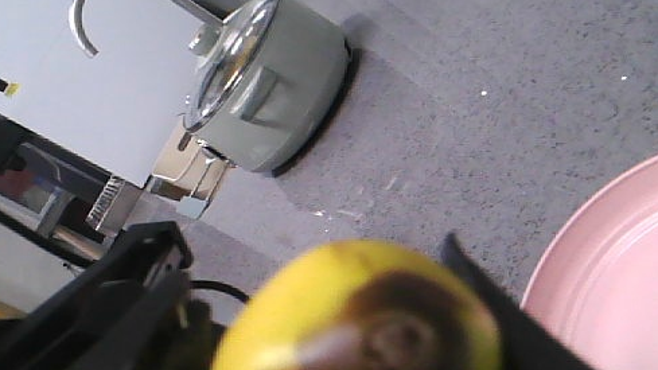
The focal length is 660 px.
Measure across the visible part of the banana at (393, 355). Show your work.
Physical span ≈ 3.4 cm
Opposite edges: (215, 355), (499, 355)
Span in the image = 499 - 215 = 284 px
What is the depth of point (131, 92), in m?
1.720
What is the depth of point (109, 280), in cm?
25.5
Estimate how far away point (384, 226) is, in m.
0.611
